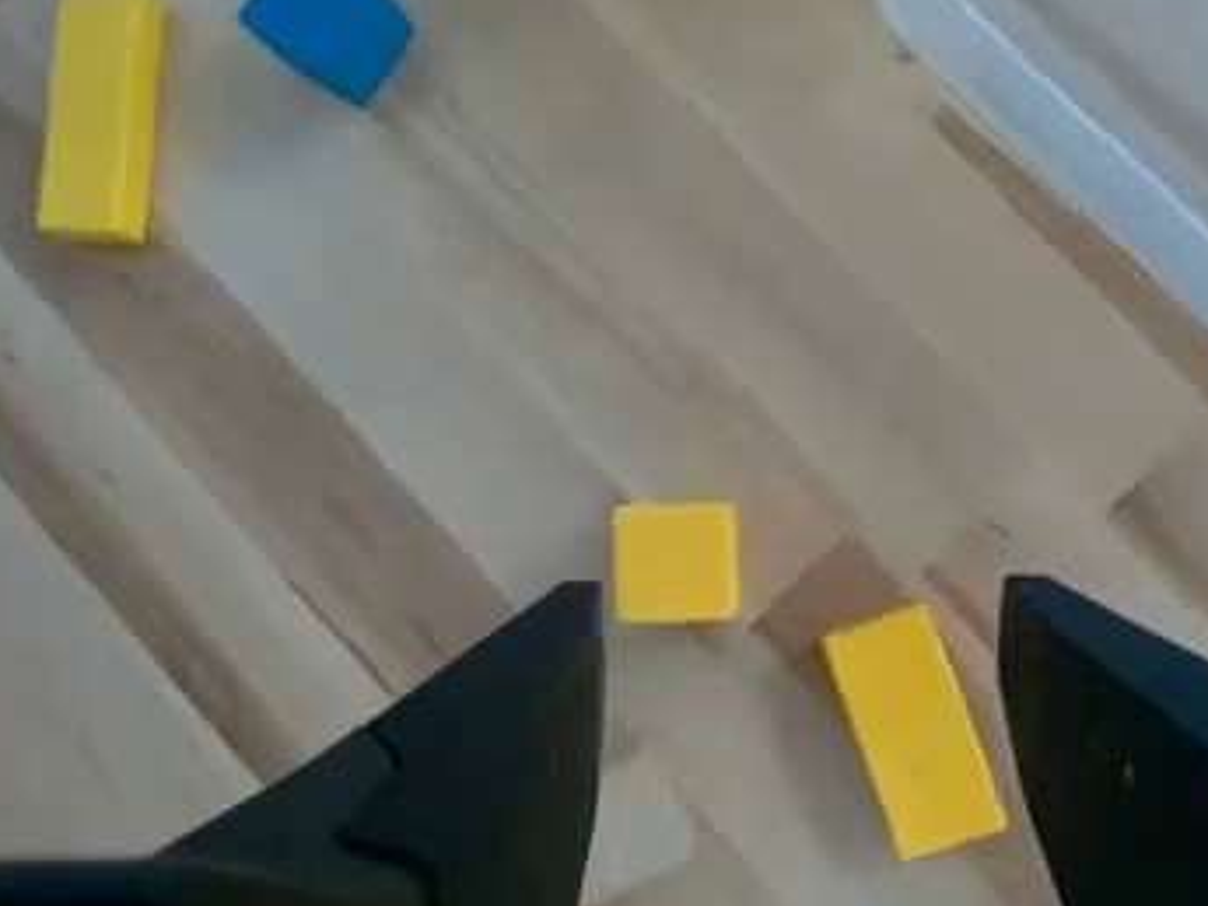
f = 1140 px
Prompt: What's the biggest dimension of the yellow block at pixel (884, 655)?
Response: 0.062 m

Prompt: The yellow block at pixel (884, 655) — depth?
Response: 0.297 m

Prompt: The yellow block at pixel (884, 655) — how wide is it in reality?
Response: 0.028 m

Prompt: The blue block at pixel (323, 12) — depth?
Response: 0.311 m

